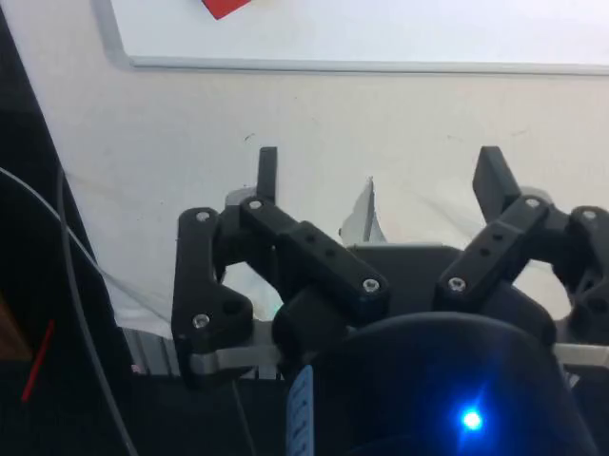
Need depth of the point at (256, 175) from the camera. -> 696 mm.
Next: the point at (261, 401) or the point at (20, 37), which is closer to the camera? -> The point at (20, 37).
From the camera, how far is the point at (264, 370)? -> 1076 mm.
For this image, determine the depth of the point at (130, 306). -> 910 mm.
Please determine how far apart the point at (20, 37) and the point at (163, 109) are. -> 149 mm.
Give me the range from the camera to the point at (163, 109). -> 629 mm.
